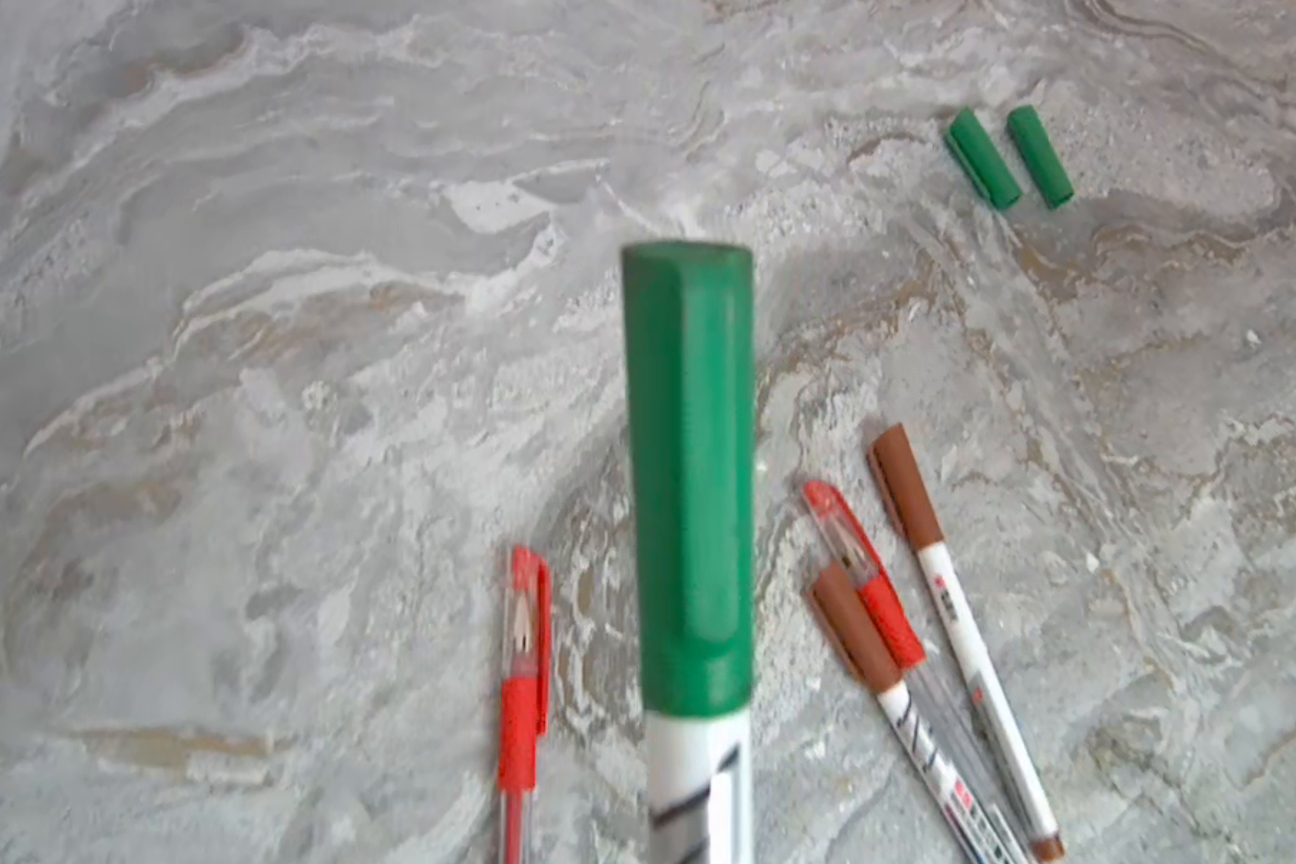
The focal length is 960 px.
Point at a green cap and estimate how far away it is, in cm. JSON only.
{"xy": [704, 634], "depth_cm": 7.1}
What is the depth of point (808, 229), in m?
0.362
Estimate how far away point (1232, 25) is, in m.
0.478
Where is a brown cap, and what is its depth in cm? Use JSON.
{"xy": [894, 461], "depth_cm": 33.0}
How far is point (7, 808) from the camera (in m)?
0.236
